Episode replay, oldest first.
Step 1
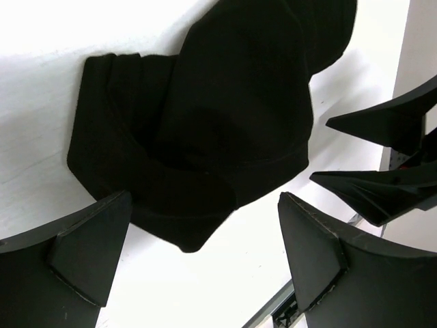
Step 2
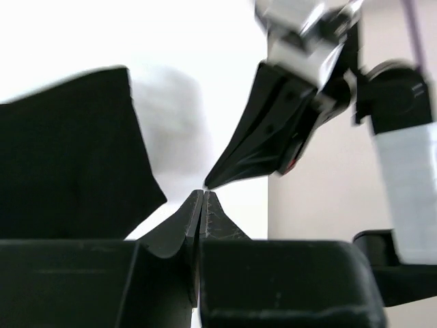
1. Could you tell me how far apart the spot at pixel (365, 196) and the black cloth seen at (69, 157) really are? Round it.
Close to 76 centimetres.
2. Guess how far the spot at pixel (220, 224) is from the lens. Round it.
9 centimetres, roughly.
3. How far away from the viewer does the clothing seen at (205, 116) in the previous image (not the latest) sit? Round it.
It's roughly 19 centimetres from the lens.
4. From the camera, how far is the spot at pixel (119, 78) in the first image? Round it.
The camera is 16 centimetres from the spot at pixel (119, 78) in the first image.
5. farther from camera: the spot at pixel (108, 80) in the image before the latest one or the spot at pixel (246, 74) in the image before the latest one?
It's the spot at pixel (246, 74) in the image before the latest one.
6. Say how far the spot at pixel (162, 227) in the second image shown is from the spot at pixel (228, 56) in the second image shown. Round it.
Looks like 52 centimetres.
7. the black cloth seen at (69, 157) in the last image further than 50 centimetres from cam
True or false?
false
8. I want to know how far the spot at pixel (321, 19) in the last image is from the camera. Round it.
20 centimetres or so.
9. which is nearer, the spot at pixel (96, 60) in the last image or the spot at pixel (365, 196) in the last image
I'd say the spot at pixel (96, 60) in the last image.
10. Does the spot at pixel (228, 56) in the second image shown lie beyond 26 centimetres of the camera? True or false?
true
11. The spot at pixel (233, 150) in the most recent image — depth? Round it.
Roughly 25 centimetres from the viewpoint.
